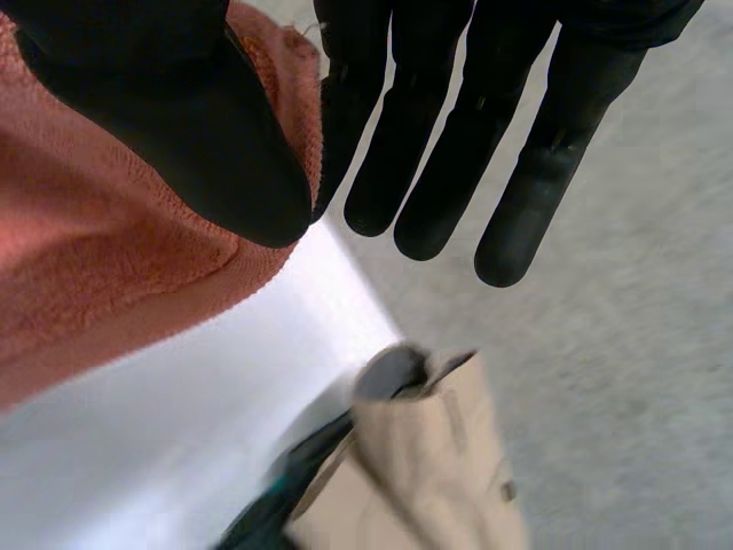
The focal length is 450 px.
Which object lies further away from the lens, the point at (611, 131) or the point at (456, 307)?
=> The point at (456, 307).
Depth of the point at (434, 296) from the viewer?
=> 73.6 cm.
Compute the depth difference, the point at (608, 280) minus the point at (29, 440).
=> 31.5 cm.
